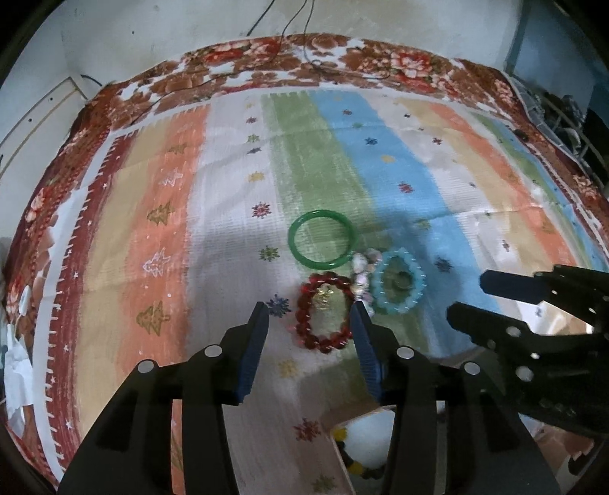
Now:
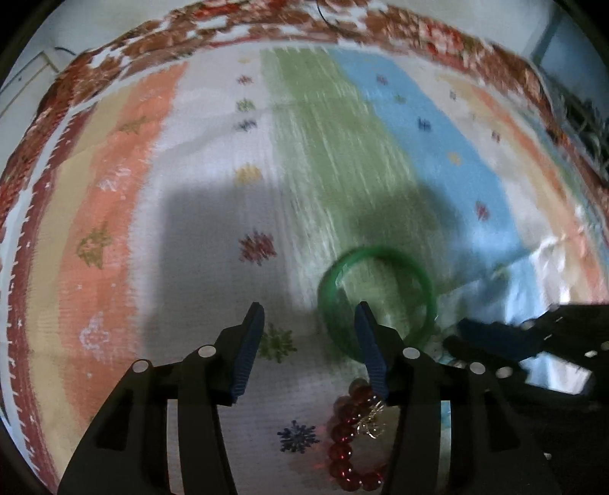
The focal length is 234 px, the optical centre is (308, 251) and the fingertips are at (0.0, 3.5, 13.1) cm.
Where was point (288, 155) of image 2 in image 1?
[279, 166]
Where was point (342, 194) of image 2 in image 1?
[308, 184]
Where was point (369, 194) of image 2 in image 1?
[324, 183]
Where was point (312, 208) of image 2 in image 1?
[291, 191]
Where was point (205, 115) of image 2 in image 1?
[228, 144]
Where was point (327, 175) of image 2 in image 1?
[300, 175]
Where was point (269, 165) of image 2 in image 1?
[268, 171]
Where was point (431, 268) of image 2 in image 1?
[360, 219]
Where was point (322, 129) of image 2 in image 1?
[300, 150]
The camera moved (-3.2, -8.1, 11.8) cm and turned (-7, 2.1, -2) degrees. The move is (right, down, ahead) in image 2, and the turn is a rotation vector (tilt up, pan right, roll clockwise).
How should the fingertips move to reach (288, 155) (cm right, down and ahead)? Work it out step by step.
In image 1: (279, 166)
Lens distortion: too large to triangulate
Estimated depth ≈ 17.2 cm
Right of the camera ≈ -1.6 cm
Down from the camera ≈ -7.5 cm
Offset = (right, down, depth) - fingertips = (-1.6, -7.5, 17.2) - (0.0, 3.5, 13.1) = (-1.6, -11.0, 4.1) cm
Between the fingers? no
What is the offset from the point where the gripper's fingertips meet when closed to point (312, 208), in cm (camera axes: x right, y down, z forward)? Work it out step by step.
In image 1: (291, 191)
Lens distortion: small
With the camera's turn undone = (291, 191) rotated by (7, -2.1, 2) degrees = (284, 158)
Shift in y = 158 - 208 = -50 px
Pixels from centre = 158 - 251 = -93 px
Depth = (focal length * move down - pixels from centre * move ahead) / shift = (234 * (-8.1) - (-93) * 11.8) / (-50) = (-1895.4 - (-1097.4)) / (-50) = -798 / (-50) = 16.0 cm
Right of the camera = (x - centre x) * depth / focal length = (312 - 308) * 16.0 / 234 = 0.3 cm
Down from the camera = (y - centre y) * depth / focal length = (208 - 251) * 16.0 / 234 = -2.9 cm
Offset = (right, down, depth) - fingertips = (0.3, -2.9, 16.0) - (0.0, 3.5, 13.1) = (0.3, -6.4, 2.9) cm
Between the fingers? no
